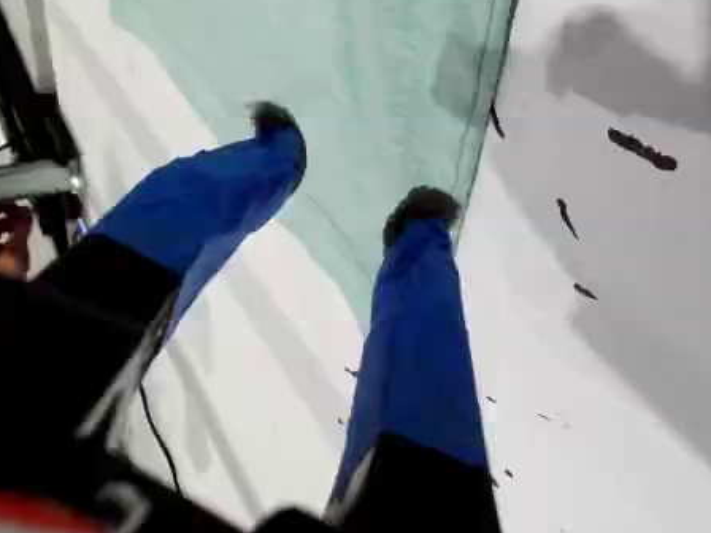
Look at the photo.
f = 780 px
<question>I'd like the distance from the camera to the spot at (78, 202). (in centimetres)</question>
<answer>68.5 cm</answer>
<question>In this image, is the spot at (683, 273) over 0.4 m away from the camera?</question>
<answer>No</answer>
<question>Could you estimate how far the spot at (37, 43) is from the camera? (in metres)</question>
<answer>0.649 m</answer>
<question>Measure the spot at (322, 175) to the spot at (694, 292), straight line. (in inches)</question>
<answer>5.5 in</answer>
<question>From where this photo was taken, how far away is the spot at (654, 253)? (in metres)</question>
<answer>0.159 m</answer>
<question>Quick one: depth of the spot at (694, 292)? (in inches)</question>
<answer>6.1 in</answer>
